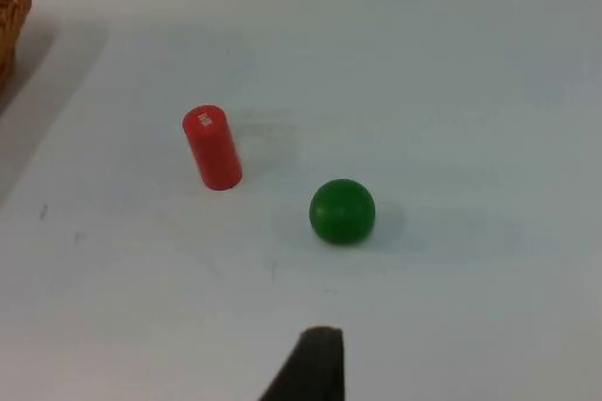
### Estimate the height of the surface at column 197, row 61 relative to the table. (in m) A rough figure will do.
0.00 metres

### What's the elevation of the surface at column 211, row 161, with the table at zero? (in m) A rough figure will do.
0.03 metres

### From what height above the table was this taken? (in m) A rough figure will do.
0.39 metres

